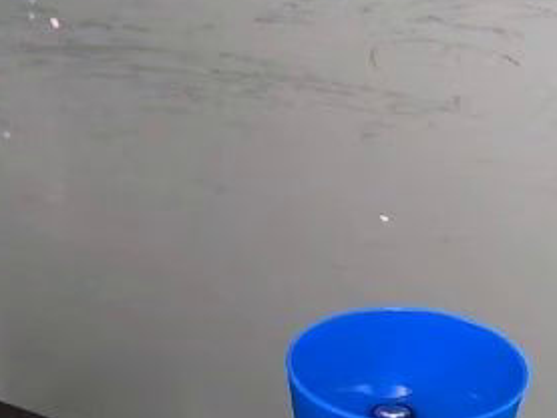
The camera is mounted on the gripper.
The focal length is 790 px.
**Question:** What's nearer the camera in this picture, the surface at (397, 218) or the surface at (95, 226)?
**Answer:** The surface at (397, 218)

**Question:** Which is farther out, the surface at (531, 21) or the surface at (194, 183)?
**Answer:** The surface at (194, 183)

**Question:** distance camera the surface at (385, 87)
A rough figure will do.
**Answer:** 609 mm

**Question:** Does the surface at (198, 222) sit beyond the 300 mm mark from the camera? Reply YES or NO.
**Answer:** YES

